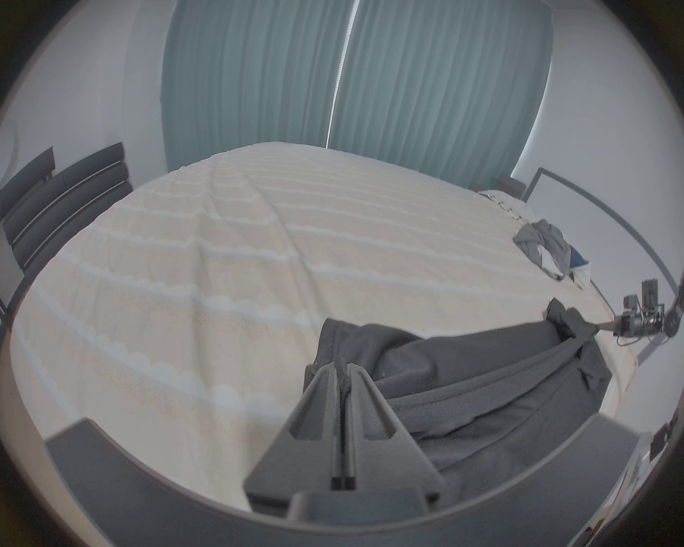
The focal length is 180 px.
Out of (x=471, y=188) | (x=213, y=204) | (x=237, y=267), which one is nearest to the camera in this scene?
(x=237, y=267)

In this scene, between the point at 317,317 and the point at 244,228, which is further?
the point at 244,228

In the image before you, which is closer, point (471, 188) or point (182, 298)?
point (182, 298)

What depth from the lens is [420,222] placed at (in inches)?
14.69

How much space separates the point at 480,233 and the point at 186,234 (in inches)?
25.55

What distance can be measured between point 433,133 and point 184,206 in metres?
1.652

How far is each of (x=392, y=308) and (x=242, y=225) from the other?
0.233 m

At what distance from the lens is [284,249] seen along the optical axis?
21.9cm

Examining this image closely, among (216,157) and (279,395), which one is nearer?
(279,395)

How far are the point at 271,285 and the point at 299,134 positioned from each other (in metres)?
1.509

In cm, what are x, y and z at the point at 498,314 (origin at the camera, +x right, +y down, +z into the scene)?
(22.8, 5.9, 21.4)

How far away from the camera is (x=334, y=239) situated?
0.261 meters

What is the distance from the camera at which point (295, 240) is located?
23.9 cm

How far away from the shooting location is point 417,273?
0.243m

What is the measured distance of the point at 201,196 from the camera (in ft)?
0.954

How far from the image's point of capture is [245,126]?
1150mm

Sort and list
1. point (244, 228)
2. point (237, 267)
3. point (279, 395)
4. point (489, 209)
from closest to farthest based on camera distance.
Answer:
1. point (279, 395)
2. point (237, 267)
3. point (244, 228)
4. point (489, 209)

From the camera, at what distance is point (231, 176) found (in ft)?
1.271

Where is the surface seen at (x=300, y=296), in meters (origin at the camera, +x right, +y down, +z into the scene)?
(-0.039, 0.022, 0.177)

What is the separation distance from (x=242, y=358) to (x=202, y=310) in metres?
0.060

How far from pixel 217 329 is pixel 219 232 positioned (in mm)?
152

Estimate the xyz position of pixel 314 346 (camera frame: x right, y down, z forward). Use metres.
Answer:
(-0.021, 0.060, 0.145)

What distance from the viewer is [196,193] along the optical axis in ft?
0.986
